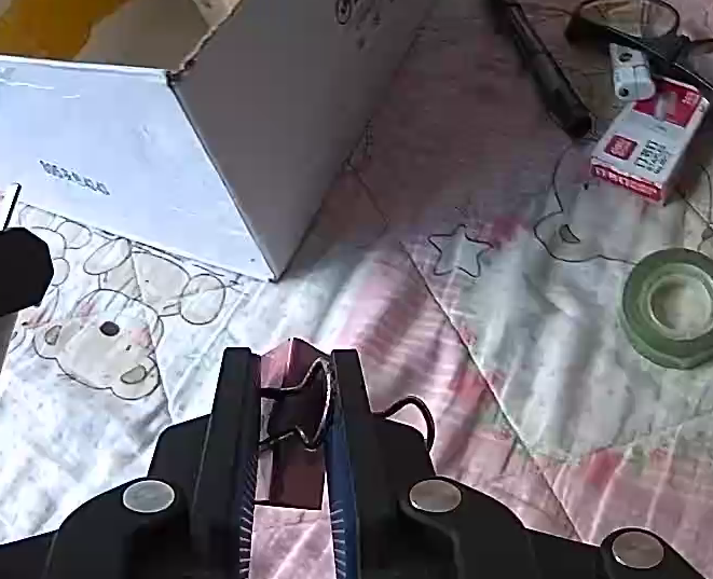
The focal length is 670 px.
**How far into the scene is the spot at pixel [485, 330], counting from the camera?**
That's 259 millimetres.

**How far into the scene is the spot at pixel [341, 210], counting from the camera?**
Estimated at 311 millimetres.

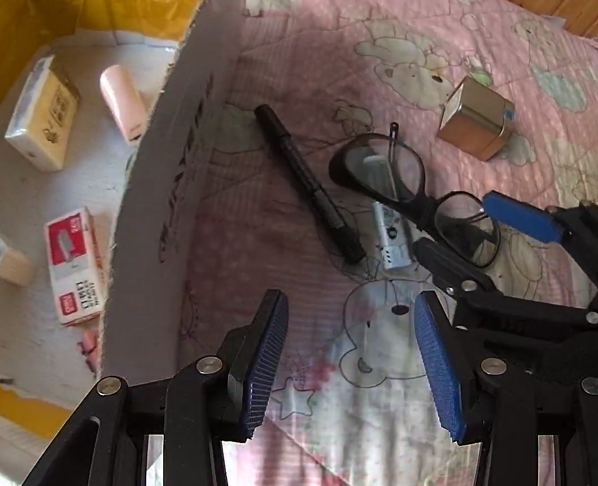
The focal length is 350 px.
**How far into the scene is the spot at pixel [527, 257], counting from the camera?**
That's 246 millimetres.

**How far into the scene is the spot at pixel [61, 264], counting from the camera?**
Estimated at 189 millimetres.

